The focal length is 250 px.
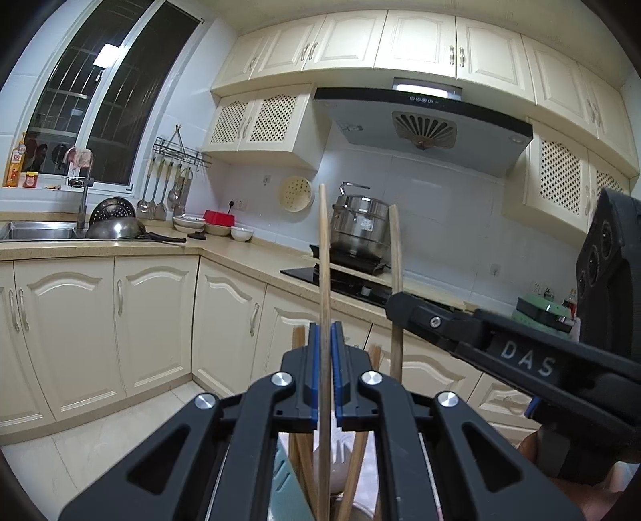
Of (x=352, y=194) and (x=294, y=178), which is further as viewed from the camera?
(x=294, y=178)

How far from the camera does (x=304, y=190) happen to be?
141.4cm

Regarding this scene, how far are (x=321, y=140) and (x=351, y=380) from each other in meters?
1.454

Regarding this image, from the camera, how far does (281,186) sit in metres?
1.474

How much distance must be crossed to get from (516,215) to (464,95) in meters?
0.611

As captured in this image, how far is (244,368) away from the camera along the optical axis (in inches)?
38.29

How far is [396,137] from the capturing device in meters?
1.079

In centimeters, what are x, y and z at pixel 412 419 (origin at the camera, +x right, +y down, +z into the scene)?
(2.7, 4.5, 6.0)

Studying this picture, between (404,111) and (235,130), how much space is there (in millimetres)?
998

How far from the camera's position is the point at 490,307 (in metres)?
1.064

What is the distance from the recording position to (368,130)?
110.0 cm

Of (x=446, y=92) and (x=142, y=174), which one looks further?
(x=142, y=174)

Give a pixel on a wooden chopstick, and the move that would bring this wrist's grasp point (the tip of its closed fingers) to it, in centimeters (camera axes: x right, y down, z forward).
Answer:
(324, 280), offset (0.1, -2.8, 0.8)

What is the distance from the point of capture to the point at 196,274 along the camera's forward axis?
1044mm

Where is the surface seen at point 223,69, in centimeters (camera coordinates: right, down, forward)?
(-68.4, -136.7, 117.5)

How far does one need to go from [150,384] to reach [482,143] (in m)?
1.853

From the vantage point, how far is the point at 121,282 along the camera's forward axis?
2.260 ft

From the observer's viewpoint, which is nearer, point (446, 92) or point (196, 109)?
point (446, 92)
